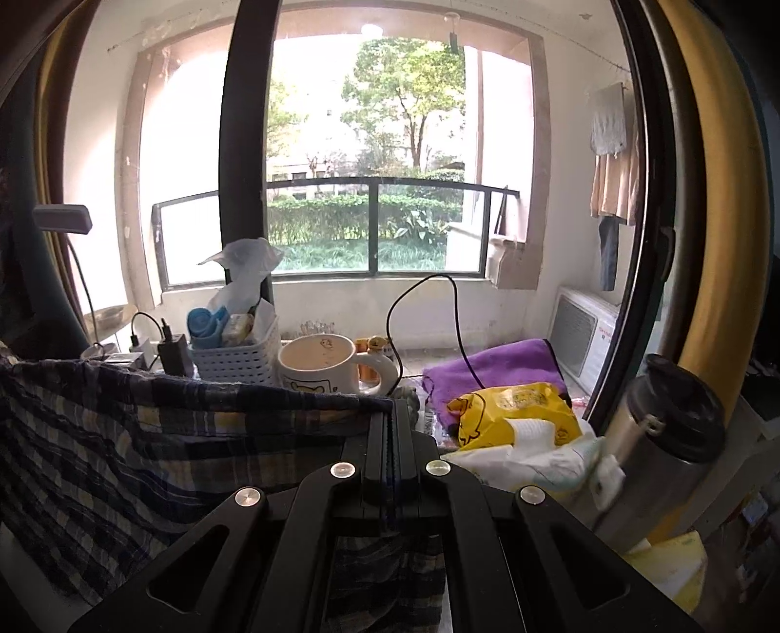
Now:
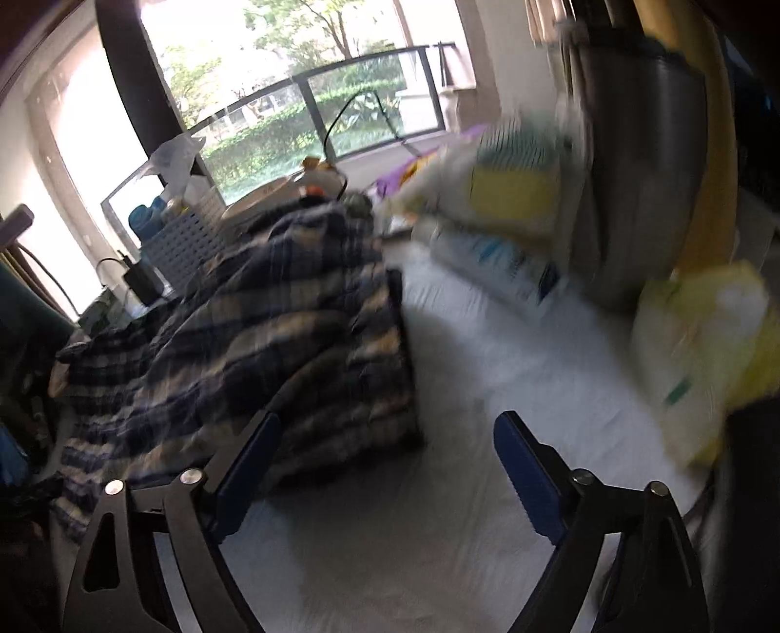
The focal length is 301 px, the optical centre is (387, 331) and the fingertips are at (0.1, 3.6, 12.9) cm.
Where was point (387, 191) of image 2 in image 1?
[434, 394]
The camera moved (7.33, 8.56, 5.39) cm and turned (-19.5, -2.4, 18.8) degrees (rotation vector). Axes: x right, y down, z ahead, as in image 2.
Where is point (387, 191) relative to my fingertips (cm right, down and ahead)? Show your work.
Match in image 1: (434, 394)
Lens distortion: too large to triangulate
Depth by eye ≈ 30.7 cm
Right of the camera ≈ 0.0 cm
Down from the camera ≈ -15.5 cm
From the fingertips = (right, down, depth) - fingertips = (0.0, -15.5, 30.7) - (0.1, 3.6, 12.9) = (-0.1, -19.1, 17.8) cm
Between the fingers? no
